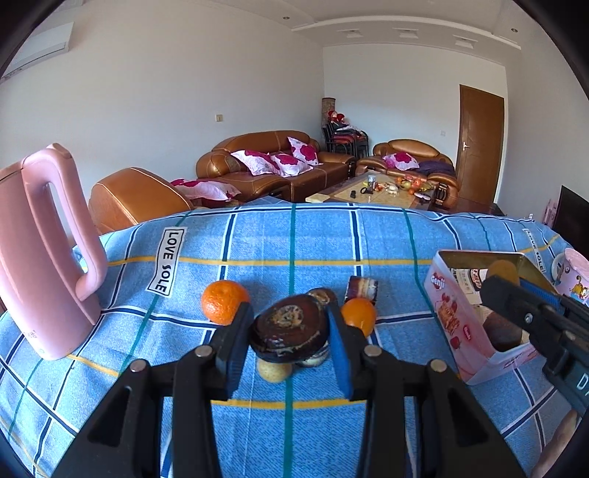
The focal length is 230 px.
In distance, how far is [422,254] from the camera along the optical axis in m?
0.256

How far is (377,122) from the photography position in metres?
3.400

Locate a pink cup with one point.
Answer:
(572, 270)

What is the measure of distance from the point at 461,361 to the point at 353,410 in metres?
0.110

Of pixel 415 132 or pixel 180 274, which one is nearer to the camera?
pixel 180 274

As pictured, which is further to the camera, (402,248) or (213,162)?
(213,162)

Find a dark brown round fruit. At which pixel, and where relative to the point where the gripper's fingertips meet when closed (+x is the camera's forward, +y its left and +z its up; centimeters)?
[289,329], offset (-3.3, -0.1, 0.0)

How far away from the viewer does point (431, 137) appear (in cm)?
298.4

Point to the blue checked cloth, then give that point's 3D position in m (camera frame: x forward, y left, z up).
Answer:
(258,250), at (0.264, 0.035, 0.001)

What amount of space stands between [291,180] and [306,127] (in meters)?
2.005

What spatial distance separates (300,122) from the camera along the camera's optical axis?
3330 millimetres

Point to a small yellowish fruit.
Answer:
(272, 371)

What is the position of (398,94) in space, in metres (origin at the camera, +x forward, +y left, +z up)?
(2.932, -1.981, 2.801)

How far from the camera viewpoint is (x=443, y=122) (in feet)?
8.952

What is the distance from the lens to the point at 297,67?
283.8 centimetres

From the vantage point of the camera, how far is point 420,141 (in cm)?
297.7

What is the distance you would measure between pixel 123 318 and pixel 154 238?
12.1cm

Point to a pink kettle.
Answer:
(41, 257)

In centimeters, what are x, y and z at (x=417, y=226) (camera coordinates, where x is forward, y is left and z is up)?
(27.1, -17.7, 3.4)

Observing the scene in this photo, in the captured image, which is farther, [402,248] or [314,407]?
[402,248]

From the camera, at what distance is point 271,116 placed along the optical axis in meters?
2.812

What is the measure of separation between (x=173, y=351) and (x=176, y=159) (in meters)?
2.339
